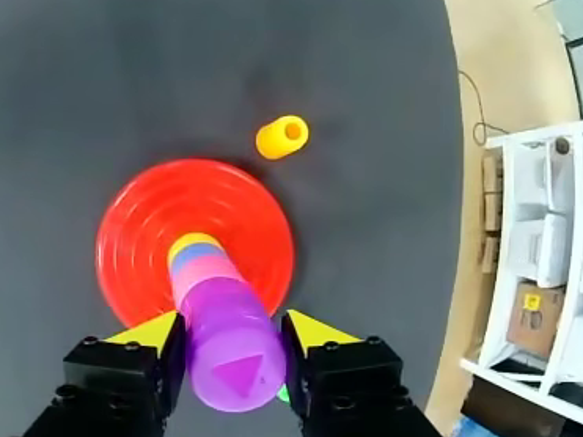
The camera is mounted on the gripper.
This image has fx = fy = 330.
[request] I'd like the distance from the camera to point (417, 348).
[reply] 38.6 cm
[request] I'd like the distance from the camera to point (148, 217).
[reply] 24.5 cm
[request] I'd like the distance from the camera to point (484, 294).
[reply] 148.6 cm
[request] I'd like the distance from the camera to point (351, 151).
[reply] 33.1 cm
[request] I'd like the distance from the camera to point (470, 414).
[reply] 146.4 cm
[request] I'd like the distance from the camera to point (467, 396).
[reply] 153.1 cm
